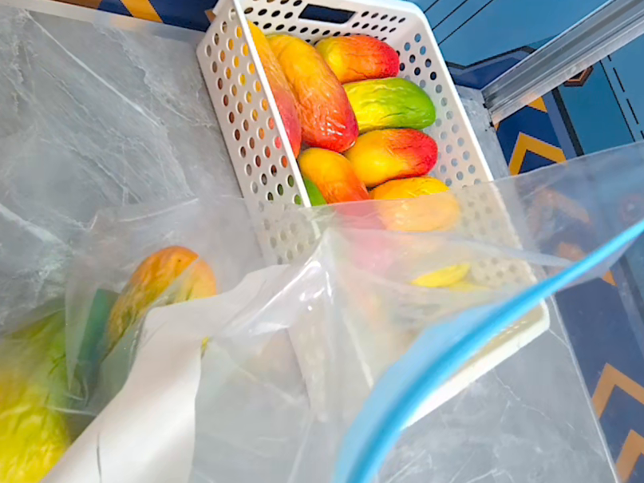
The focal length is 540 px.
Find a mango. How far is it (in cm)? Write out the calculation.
Pixel: (328, 123)
Opposite edges: (297, 38), (336, 151)
Size in pixels = √((336 − 297)² + (151 − 38)²) = 120 px
Physical size ≈ 10.2 cm
Distance = focal length × physical size ÷ size in pixels = 540 × 10.2 ÷ 120 = 45.9 cm
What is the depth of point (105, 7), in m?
0.45
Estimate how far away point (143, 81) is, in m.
0.43
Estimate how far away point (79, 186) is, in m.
0.37
